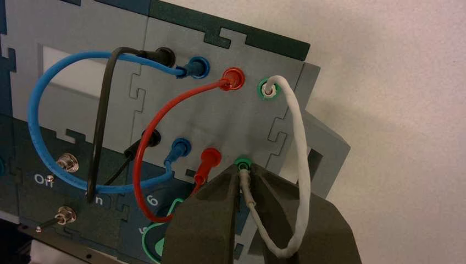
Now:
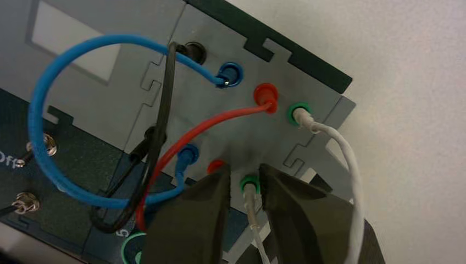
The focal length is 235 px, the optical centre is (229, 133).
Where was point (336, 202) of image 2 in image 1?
on the gripper
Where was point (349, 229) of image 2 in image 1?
on the gripper
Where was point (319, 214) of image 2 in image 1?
on the gripper
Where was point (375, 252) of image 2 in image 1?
on the gripper
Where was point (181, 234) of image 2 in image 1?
on the gripper
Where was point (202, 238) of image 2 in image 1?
on the gripper
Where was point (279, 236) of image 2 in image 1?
on the gripper
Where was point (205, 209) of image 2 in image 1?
on the gripper
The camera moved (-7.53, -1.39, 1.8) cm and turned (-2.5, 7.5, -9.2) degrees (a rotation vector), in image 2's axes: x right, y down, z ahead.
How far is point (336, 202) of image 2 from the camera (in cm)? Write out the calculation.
In image 1: it moves with the camera, so can't triangulate
Estimated depth ~ 8.4 cm
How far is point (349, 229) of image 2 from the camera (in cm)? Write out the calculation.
In image 1: it moves with the camera, so can't triangulate
Estimated depth ~ 7.1 cm
